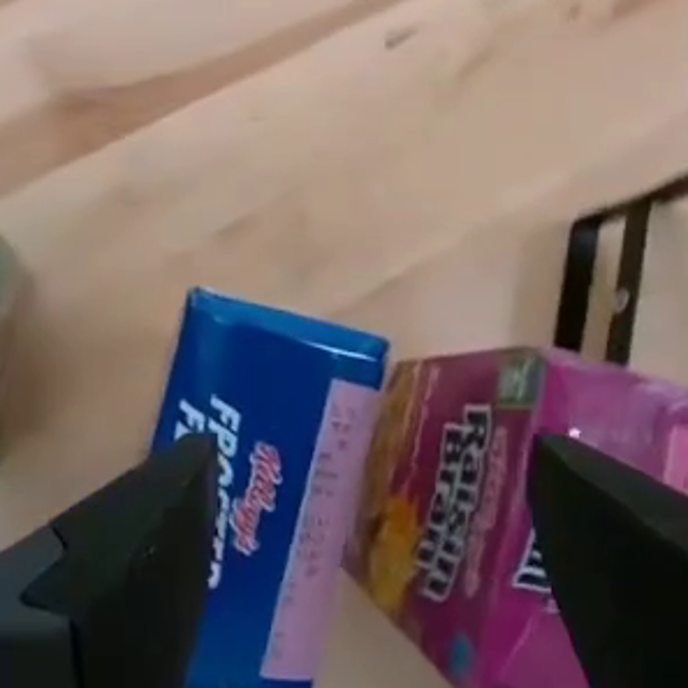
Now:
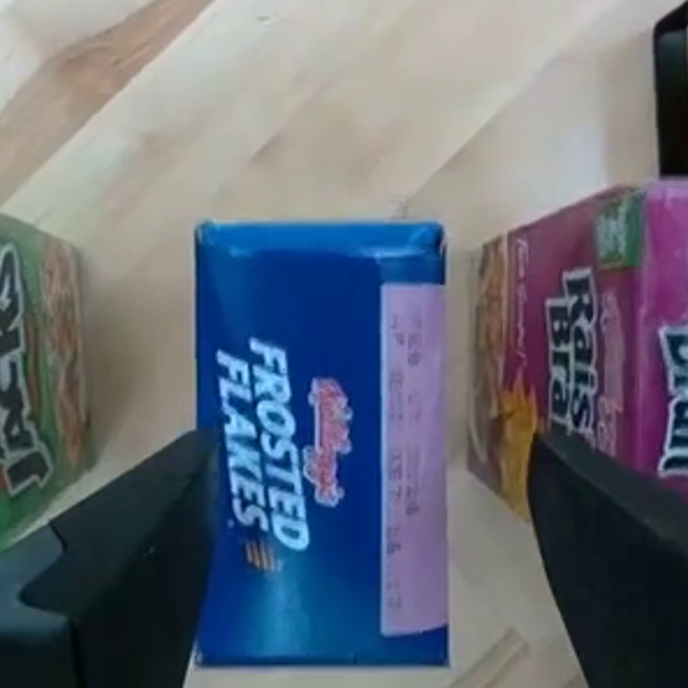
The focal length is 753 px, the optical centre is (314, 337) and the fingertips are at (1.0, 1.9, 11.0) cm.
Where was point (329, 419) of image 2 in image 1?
[262, 479]
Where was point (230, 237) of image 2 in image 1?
[216, 306]
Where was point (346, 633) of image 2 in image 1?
[229, 671]
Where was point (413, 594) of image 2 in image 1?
[293, 647]
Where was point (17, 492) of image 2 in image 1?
out of view
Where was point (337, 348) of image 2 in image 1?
[282, 421]
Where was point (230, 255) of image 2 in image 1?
[214, 322]
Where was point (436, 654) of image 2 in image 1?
out of view
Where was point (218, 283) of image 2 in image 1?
[199, 343]
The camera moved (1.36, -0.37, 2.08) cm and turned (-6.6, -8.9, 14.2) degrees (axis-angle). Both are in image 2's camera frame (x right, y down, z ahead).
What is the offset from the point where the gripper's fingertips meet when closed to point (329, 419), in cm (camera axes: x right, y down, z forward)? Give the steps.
Same point in image 1: (262, 479)
Lens distortion: small
Corrected for the turn = (262, 479) rotated by (6.6, 8.9, -14.2) degrees = (404, 386)
Shift in x = 404 - 329 = 75 px
Pixels from centre = 404 - 314 = 90 px
Depth = (focal length * move right - pixels from centre * move ahead) / shift = (753 * 1.36 - 90 * 2.08) / 75 = (1024.08 - 187.2) / 75 = 836.88 / 75 = 11.2 cm
Right of the camera = (x - centre x) * depth / focal length = (329 - 314) * 11.2 / 753 = 0.2 cm
Down from the camera = (y - centre y) * depth / focal length = (419 - 337) * 11.2 / 753 = 1.2 cm
From the fingertips = (right, down, depth) - fingertips = (0.2, 1.2, 11.2) - (1.0, 1.9, 11.0) = (-0.8, -0.7, 0.2) cm
Between the fingers? yes
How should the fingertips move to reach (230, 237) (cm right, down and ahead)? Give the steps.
Same point in image 1: (216, 306)
Lens distortion: small
Corrected for the turn = (216, 306) rotated by (6.6, 8.9, -14.2) degrees = (317, 230)
Shift in x = 317 - 230 = 87 px
Pixels from centre = 317 - 314 = 3 px
Depth = (focal length * move right - pixels from centre * move ahead) / shift = (753 * 1.36 - 3 * 2.08) / 87 = (1024.08 - 6.24) / 87 = 1017.84 / 87 = 11.7 cm
Right of the camera = (x - centre x) * depth / focal length = (230 - 314) * 11.7 / 753 = -1.3 cm
Down from the camera = (y - centre y) * depth / focal length = (237 - 337) * 11.7 / 753 = -1.6 cm
From the fingertips = (right, down, depth) - fingertips = (-1.3, -1.6, 11.7) - (1.0, 1.9, 11.0) = (-2.3, -3.5, 0.7) cm
Between the fingers? no
